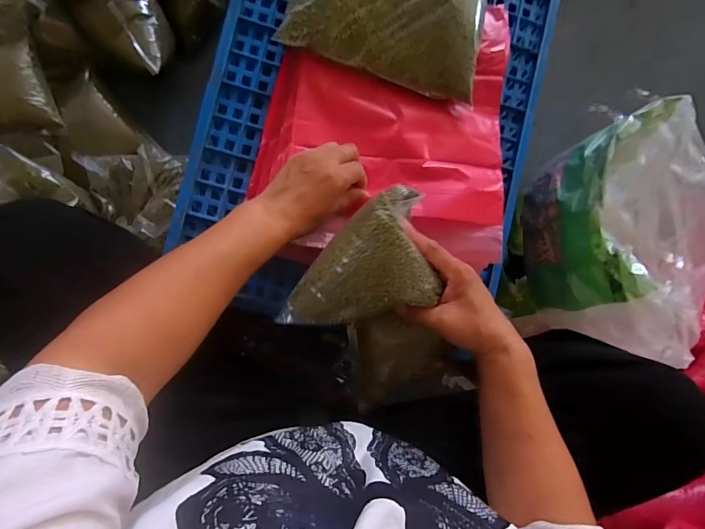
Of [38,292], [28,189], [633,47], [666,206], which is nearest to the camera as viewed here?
[38,292]

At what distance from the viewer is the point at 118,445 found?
0.798 ft

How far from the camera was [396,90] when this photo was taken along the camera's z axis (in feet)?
1.64

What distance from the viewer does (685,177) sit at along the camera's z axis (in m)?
0.58

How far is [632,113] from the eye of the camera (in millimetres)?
531

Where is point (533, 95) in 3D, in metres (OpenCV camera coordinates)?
(0.233, -0.217, 0.558)

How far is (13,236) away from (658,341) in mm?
697

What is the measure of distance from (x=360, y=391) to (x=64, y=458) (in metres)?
0.30

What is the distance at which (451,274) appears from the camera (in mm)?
394

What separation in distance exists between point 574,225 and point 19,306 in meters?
0.60

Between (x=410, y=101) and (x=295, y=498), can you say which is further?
(x=410, y=101)

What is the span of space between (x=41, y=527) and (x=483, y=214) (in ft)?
1.46

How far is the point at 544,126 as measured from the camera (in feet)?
3.71

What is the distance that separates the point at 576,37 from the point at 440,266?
977 millimetres

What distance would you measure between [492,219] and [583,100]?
32.18 inches

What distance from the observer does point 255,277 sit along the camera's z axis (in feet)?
1.58

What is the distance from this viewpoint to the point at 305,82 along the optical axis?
49.0 centimetres

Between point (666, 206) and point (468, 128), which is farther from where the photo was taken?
point (666, 206)

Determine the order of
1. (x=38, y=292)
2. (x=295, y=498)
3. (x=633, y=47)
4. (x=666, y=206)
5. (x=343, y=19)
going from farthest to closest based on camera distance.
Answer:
(x=633, y=47)
(x=666, y=206)
(x=343, y=19)
(x=38, y=292)
(x=295, y=498)

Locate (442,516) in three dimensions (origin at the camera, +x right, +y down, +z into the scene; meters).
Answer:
(0.059, 0.166, 0.262)

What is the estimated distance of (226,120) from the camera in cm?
49.7

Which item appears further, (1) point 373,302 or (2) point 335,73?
(2) point 335,73

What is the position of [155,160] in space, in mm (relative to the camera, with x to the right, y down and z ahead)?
(-306, -160, 647)
